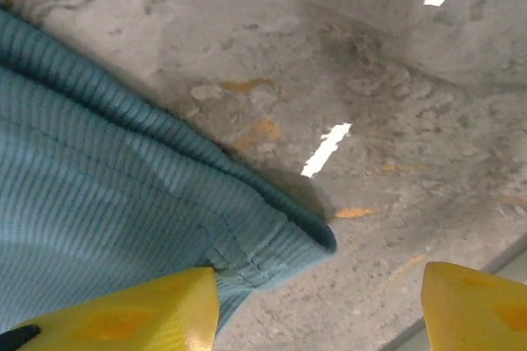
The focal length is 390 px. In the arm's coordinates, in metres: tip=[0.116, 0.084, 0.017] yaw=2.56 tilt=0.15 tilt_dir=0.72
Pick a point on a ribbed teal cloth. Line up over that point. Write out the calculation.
Ribbed teal cloth: at (118, 198)
Where the gripper would land: (321, 269)
Error right in the picture ≈ -0.043 m
Error up in the picture ≈ 0.026 m
Picture right, in the arm's axes = (cos(yaw), sin(yaw)) = (cos(2.56), sin(2.56)) = (-0.836, 0.549)
Picture up, in the arm's axes = (-sin(yaw), cos(yaw)) = (-0.549, -0.836)
Move = error right × picture right + error up × picture up = -0.043 × (-0.836, 0.549) + 0.026 × (-0.549, -0.836) = (0.022, -0.045) m
Target = tip + move = (0.116, 0.084) + (0.022, -0.045) = (0.138, 0.039) m
Distance to move = √(0.022² + (-0.045)²) = 0.050 m
Lined up to begin with (within 0.02 m)? 0.050 ≥ 0.02, so no
